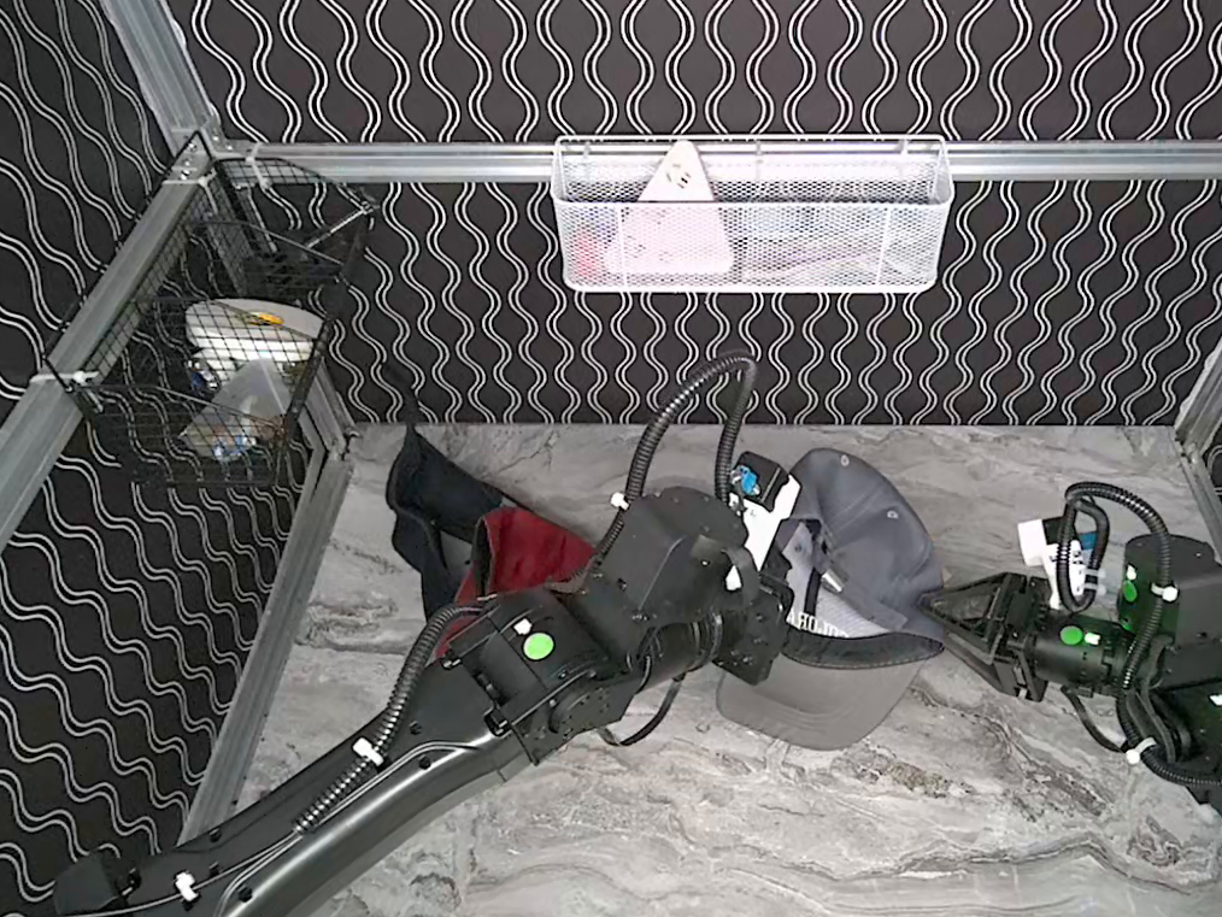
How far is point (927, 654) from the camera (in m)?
0.738
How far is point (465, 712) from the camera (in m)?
0.450
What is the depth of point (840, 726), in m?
0.751
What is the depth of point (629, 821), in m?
0.898
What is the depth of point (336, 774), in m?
0.437
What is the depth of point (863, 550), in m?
0.754
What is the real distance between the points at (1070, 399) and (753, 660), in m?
0.822
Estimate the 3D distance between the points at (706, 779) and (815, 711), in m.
0.217
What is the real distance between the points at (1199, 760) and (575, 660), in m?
0.404
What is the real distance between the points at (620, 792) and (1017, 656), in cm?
43.9
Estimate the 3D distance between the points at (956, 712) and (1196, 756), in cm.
39.8
